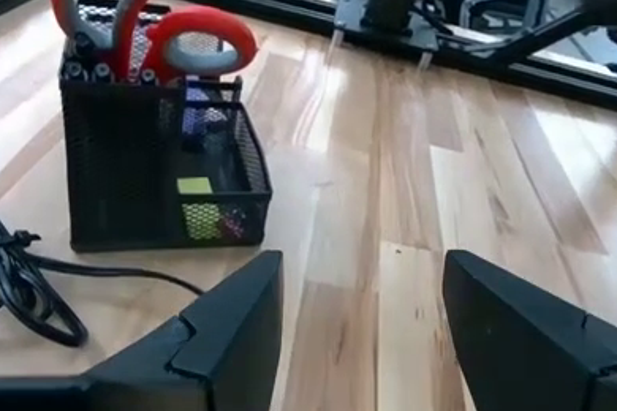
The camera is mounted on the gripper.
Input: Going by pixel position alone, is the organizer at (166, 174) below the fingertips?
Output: no
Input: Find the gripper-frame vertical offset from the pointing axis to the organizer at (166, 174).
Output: down by 2.6 cm
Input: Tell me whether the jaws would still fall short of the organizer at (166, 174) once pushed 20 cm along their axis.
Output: no
